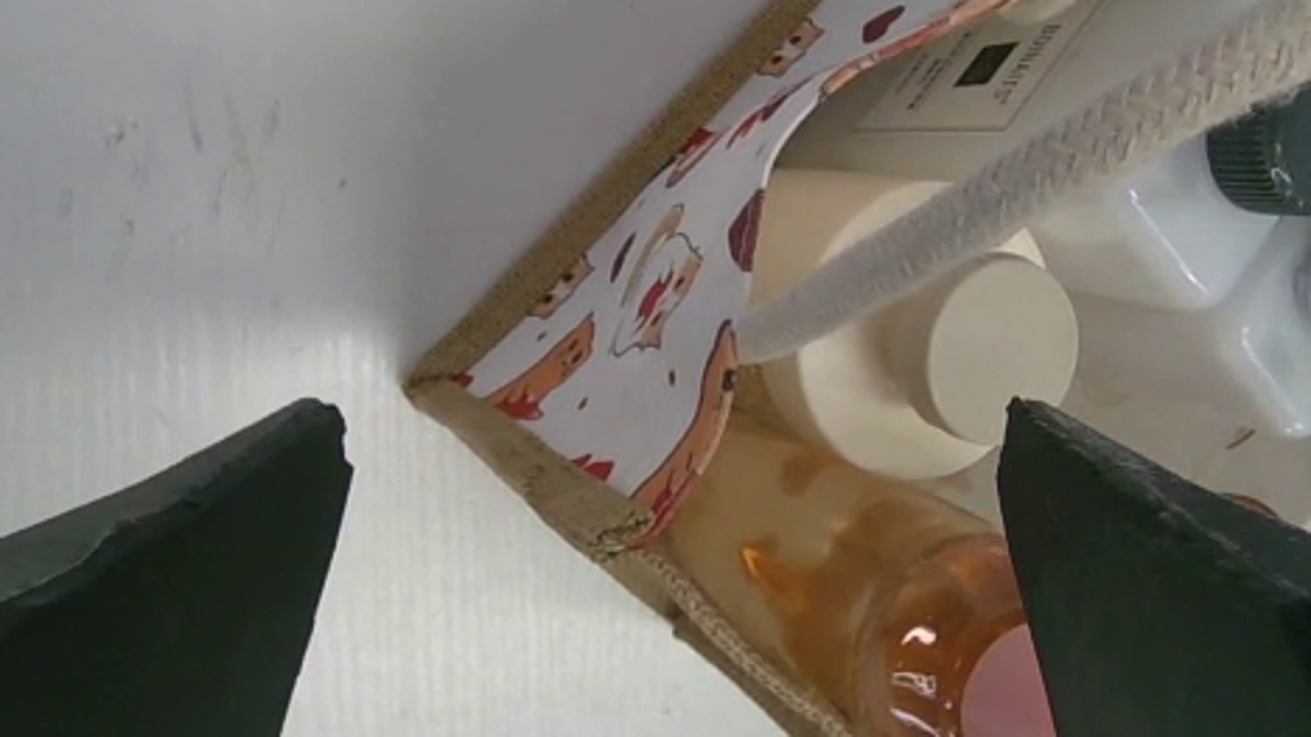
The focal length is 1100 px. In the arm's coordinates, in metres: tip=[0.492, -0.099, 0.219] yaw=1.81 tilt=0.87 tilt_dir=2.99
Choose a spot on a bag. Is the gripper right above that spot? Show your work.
Bag: at (595, 371)
Going straight down, the gripper lands at: (414, 286)
Gap right in the image ≈ 0.029 m
Gap up in the image ≈ -0.014 m
Image right, in the arm's axes = (cos(yaw), sin(yaw)) = (cos(1.81), sin(1.81)) = (-0.237, 0.972)
Image up, in the arm's axes = (-sin(yaw), cos(yaw)) = (-0.972, -0.237)
Move = gap right · image right + gap up · image up = 0.029 · (-0.237, 0.972) + (-0.014) · (-0.972, -0.237) = (0.007, 0.032) m
New position = tip + move = (0.492, -0.099) + (0.007, 0.032) = (0.499, -0.067) m
Length of the move = √(0.007² + 0.032²) = 0.033 m
Lined up (within 0.02 m)? 0.033 ≥ 0.02, so no
